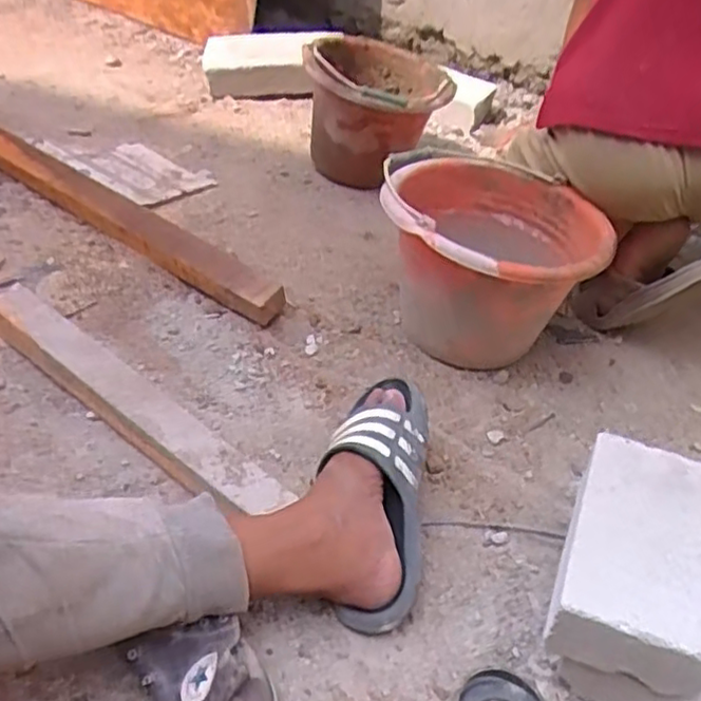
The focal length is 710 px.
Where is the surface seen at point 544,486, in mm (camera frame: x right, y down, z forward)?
(226, 158, 830)

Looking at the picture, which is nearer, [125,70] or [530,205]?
[530,205]

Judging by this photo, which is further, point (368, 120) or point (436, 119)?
point (436, 119)

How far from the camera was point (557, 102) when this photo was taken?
3.161 feet

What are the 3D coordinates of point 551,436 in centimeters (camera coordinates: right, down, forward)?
(25.1, 10.7, 88.7)

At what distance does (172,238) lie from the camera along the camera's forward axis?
1106 mm

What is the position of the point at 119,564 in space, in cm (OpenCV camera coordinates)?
(-17.6, 16.3, 54.2)

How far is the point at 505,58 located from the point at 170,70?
0.806 m

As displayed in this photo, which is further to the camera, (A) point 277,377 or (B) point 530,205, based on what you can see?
(B) point 530,205

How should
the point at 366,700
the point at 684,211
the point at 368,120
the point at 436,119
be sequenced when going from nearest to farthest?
the point at 366,700 → the point at 684,211 → the point at 368,120 → the point at 436,119

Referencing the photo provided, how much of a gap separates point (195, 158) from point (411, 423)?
0.852 metres

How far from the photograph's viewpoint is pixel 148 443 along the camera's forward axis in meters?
0.781

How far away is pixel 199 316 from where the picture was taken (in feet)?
3.199

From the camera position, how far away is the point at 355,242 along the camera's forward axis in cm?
120.8

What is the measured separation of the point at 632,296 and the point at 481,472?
36.1 cm

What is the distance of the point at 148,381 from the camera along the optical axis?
876 mm

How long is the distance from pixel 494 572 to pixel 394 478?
5.88 inches

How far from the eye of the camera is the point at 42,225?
1159mm

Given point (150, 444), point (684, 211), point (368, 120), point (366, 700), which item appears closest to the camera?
point (366, 700)

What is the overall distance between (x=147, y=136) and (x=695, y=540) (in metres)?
1.199

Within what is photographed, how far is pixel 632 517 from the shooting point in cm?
60.7

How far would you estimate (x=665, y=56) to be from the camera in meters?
0.816

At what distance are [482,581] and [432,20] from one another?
1.504 meters
